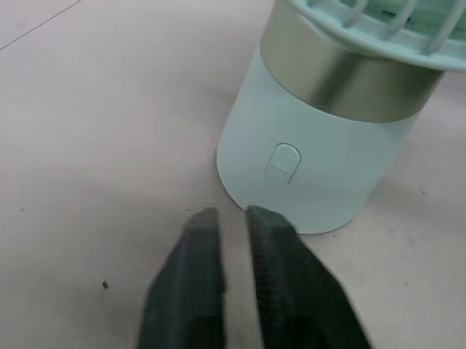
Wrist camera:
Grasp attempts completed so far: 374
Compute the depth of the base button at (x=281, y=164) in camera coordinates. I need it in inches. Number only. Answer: 4.7
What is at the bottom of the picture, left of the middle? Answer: Dark gripper fingers
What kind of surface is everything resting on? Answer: It is a plain, light grey surface with a few small dark specks.
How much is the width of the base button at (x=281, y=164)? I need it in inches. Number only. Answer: 0.4
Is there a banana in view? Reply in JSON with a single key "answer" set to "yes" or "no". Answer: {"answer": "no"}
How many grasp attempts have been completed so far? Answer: So far, 374 grasp attempts have been completed.
